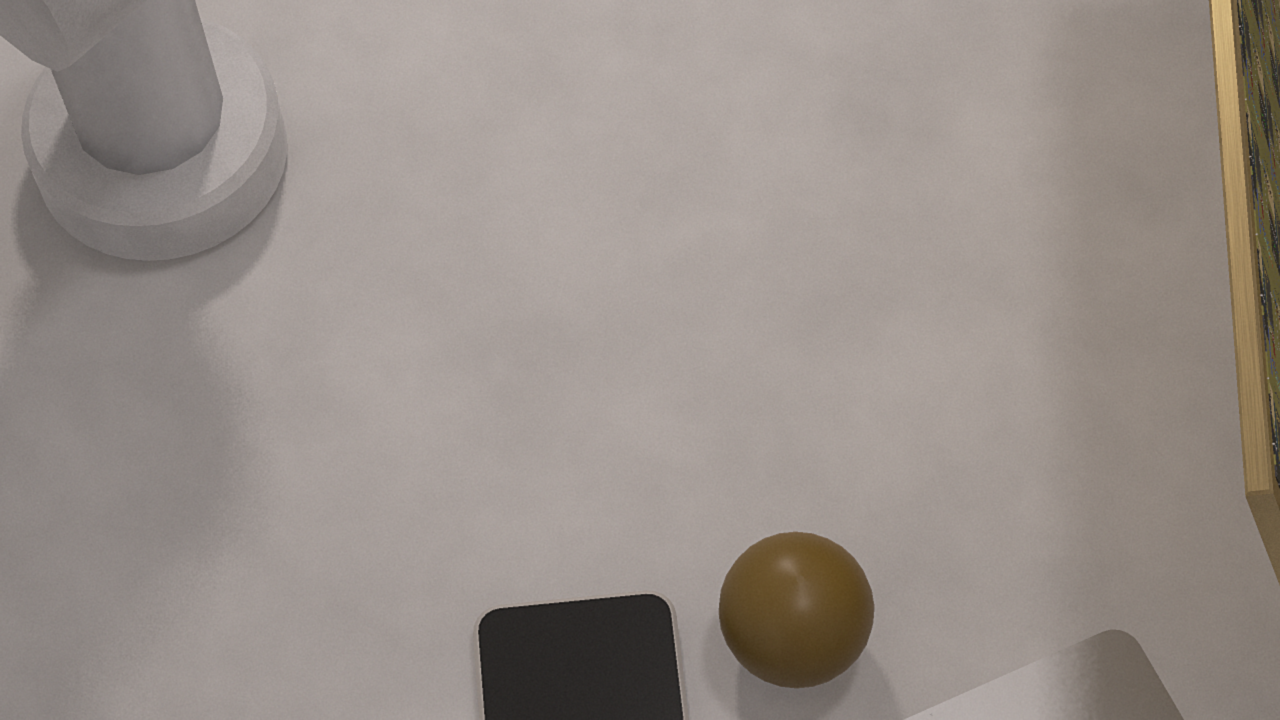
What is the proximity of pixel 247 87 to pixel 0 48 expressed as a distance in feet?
0.423

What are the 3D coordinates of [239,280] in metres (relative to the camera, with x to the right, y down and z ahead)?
(-0.163, -0.032, 0.954)

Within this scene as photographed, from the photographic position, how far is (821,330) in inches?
37.07

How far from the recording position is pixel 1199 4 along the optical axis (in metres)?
1.016

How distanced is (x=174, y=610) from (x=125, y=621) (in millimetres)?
19

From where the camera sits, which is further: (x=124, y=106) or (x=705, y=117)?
(x=705, y=117)

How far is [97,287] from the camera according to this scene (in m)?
0.953

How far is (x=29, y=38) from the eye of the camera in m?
0.838

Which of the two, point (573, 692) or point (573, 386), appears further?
point (573, 386)

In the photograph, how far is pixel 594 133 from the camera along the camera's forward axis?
0.987 m

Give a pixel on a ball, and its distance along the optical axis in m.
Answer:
(796, 609), 0.826 m

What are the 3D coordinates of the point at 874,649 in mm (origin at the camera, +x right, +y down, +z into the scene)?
(88, 108, 877)

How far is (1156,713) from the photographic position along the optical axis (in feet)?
2.836

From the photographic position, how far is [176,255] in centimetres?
95.3

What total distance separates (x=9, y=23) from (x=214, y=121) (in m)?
0.117

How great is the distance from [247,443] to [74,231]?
11.9cm

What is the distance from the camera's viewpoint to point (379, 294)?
3.120 ft
